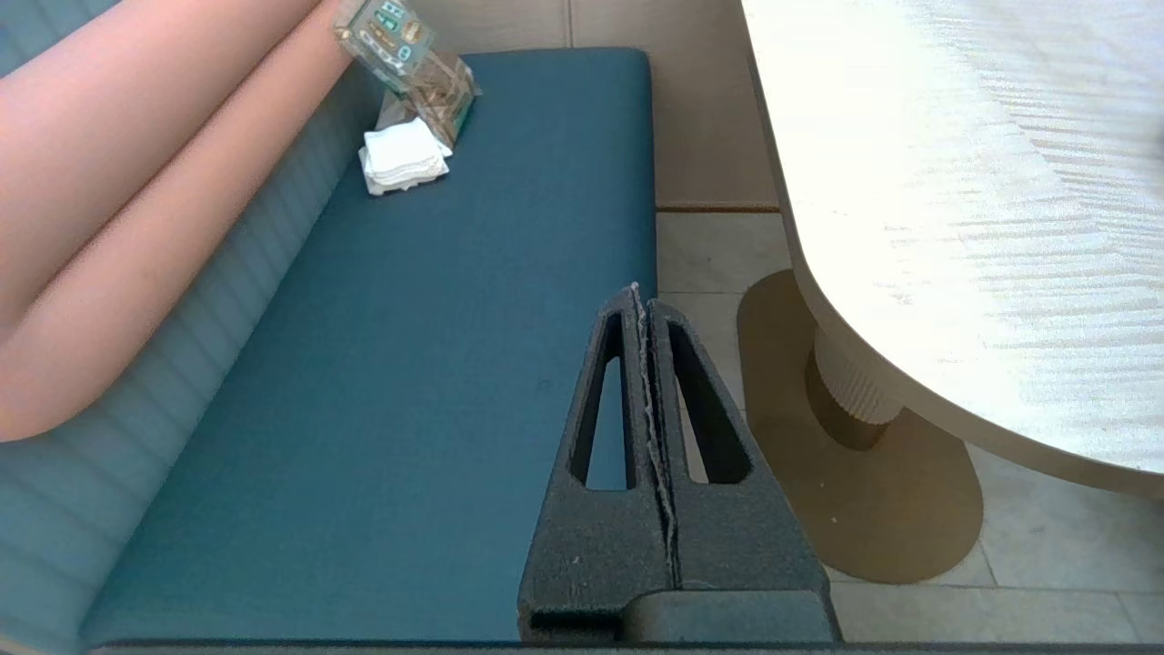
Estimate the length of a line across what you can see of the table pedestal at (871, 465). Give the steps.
Real size ≈ 76.8 cm
Endpoints: (770, 275), (931, 576)
Size in the image = sqrt((931 - 770)^2 + (576 - 275)^2) = 341 px
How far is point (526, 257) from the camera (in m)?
0.90
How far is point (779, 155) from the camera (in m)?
0.47
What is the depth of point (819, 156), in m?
0.46
